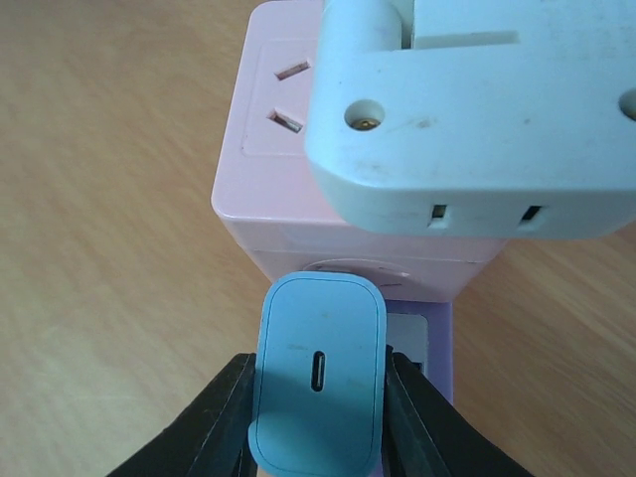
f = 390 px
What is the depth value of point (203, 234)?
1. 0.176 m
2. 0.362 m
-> 1
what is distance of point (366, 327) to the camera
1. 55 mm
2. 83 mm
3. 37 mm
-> 2
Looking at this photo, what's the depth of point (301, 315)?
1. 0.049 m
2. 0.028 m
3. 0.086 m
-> 3
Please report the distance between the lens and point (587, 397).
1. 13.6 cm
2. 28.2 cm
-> 1
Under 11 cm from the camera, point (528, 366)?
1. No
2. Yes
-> 1
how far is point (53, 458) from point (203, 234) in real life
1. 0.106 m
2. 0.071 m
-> 1
